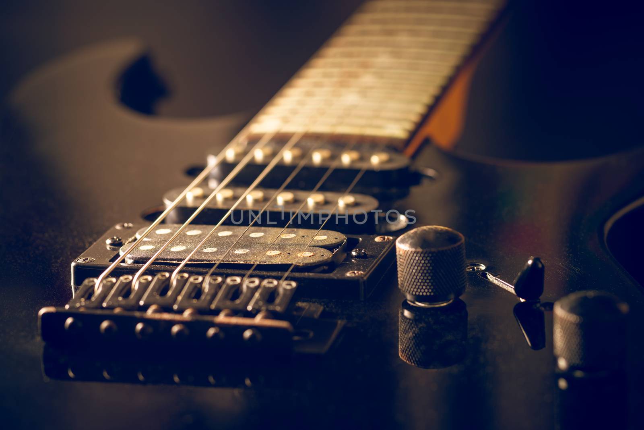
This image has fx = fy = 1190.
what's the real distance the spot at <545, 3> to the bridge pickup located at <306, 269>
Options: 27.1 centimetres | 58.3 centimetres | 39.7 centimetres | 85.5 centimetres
27.1 centimetres
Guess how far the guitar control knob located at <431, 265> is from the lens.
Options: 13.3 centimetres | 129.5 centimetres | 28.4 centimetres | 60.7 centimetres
28.4 centimetres
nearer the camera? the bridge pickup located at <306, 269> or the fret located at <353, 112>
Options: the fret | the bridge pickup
the bridge pickup
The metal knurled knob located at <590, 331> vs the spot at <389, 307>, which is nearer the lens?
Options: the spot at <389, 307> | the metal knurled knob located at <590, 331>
the metal knurled knob located at <590, 331>
